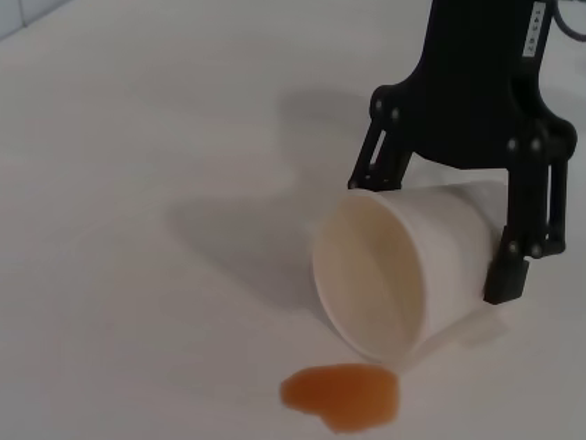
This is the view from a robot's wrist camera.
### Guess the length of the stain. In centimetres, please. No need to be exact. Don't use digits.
five centimetres

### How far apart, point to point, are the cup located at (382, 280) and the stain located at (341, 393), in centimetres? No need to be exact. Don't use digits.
five centimetres

